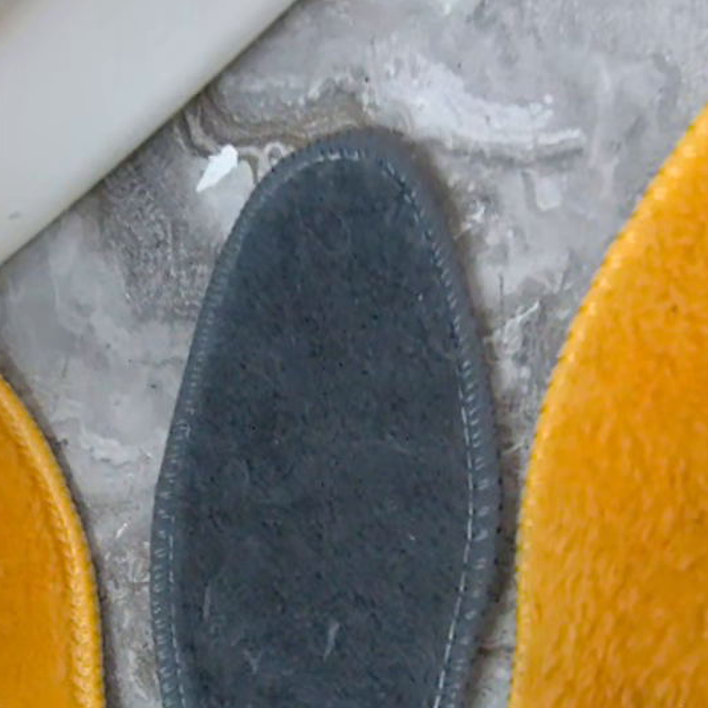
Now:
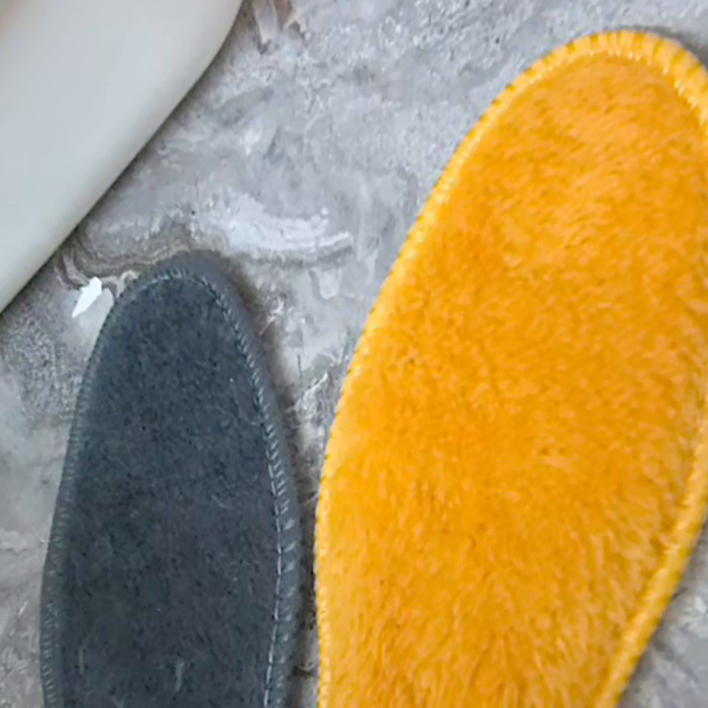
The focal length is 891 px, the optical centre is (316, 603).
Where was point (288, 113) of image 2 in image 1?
out of view
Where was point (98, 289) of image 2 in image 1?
[233, 160]
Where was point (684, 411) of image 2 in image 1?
out of view
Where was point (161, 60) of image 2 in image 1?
out of view
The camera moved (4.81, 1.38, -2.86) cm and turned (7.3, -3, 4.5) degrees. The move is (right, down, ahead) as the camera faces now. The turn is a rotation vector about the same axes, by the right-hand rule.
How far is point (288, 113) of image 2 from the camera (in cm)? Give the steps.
Match in image 1: out of view, so can't triangulate
Depth ≈ 22.7 cm
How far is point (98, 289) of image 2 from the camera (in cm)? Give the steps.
Match in image 1: (233, 160)
Lens distortion: small, but non-square pixels can throw off triangulation
Depth ≈ 25.9 cm
